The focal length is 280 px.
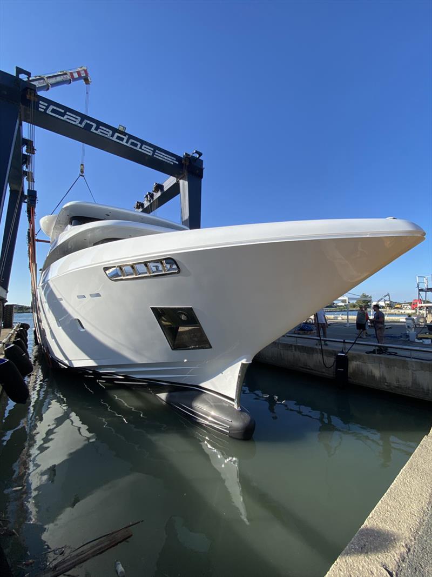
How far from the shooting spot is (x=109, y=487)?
10.7 feet

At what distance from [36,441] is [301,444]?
4176mm

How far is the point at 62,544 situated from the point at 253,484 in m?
2.00

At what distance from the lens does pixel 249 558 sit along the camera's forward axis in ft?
7.61

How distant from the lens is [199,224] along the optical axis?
13.1m

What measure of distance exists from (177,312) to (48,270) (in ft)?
16.1

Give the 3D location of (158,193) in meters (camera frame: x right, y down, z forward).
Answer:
(-2.97, -4.89, 14.67)

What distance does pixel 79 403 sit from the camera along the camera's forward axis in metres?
6.37

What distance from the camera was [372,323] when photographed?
30.8ft

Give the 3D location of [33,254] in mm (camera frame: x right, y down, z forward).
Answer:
(-7844, -1441, 12211)

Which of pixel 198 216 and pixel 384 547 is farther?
pixel 198 216

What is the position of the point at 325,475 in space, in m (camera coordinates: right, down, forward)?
(1.36, 2.32, 3.53)

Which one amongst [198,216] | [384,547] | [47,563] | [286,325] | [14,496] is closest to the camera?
[384,547]

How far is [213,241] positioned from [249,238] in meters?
0.53

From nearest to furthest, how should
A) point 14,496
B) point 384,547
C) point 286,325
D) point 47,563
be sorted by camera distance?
point 384,547 < point 47,563 < point 14,496 < point 286,325

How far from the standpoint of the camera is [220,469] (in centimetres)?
370

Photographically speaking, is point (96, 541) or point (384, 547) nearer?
point (384, 547)

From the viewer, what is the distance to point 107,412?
5.73 m

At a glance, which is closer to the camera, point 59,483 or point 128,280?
point 59,483

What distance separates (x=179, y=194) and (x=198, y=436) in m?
11.5

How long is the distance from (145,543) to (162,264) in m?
3.22

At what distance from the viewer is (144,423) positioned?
512 centimetres

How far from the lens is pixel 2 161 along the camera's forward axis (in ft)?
28.8
